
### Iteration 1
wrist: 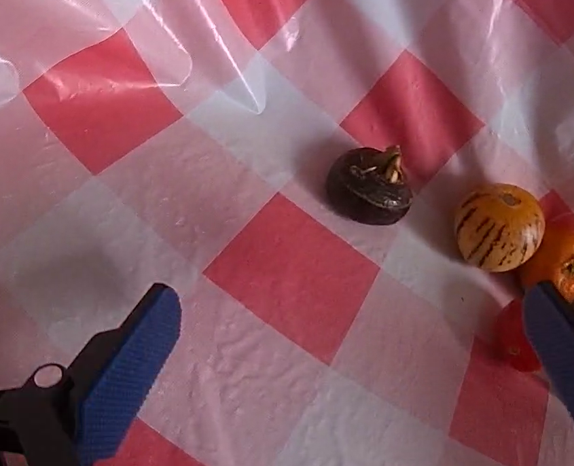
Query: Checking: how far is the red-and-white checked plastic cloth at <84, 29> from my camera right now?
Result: 14.5 cm

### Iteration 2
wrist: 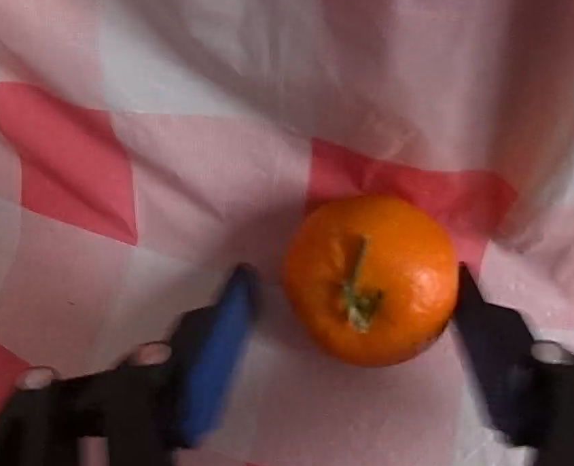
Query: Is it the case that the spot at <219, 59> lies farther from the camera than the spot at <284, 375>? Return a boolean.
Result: False
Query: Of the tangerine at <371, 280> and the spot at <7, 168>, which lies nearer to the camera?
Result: The tangerine at <371, 280>
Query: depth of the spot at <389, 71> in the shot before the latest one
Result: 19.0 cm
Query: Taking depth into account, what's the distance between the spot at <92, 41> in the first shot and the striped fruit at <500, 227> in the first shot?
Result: 20.0 cm
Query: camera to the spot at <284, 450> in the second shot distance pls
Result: 10.8 cm
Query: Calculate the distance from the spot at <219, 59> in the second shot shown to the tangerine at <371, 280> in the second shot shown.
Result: 5.9 cm
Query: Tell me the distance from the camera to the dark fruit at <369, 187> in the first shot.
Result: 18.0 cm
